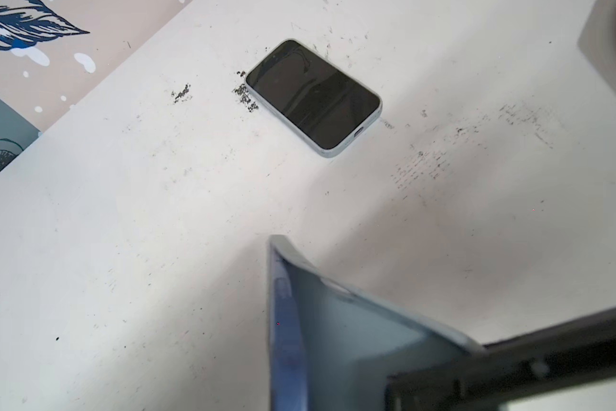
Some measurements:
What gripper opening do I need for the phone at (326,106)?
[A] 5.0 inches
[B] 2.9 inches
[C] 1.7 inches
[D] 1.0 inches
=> B
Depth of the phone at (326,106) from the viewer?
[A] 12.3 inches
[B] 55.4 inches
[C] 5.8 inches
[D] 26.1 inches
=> A
